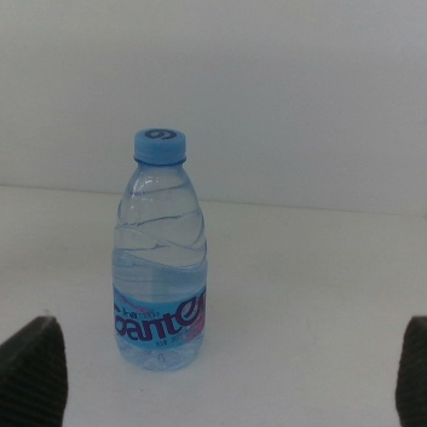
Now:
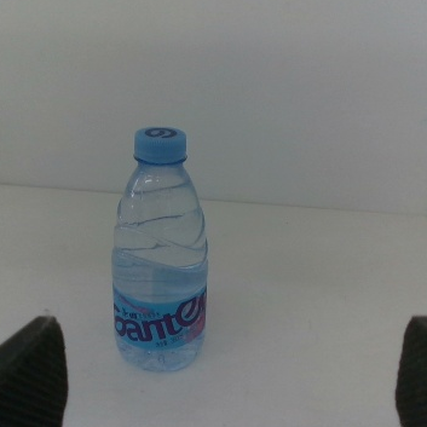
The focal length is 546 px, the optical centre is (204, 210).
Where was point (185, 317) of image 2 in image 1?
[185, 317]
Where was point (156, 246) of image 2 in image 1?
[156, 246]
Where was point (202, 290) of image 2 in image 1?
[201, 290]
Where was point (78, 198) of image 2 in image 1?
[77, 199]
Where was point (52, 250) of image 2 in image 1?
[52, 251]
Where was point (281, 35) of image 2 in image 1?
[279, 36]
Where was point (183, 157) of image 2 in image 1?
[182, 159]
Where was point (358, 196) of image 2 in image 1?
[357, 197]
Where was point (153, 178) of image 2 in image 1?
[152, 179]
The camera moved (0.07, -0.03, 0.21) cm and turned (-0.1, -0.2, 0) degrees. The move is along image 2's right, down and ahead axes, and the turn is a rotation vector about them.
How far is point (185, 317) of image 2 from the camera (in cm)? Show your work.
Match in image 1: (185, 317)
Lens distortion: small
With the camera's turn undone = (185, 317) rotated by (0.1, 0.2, 0) degrees = (187, 316)
Shift in x = 187 - 185 = 2 px, too small to triangulate
Depth ~ 36.0 cm
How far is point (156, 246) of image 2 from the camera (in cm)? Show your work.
Match in image 1: (156, 246)
Lens distortion: small
With the camera's turn undone = (156, 246) rotated by (0.1, 0.2, 0) degrees = (158, 245)
Shift in x = 158 - 156 = 2 px, too small to triangulate
Depth ~ 33.5 cm
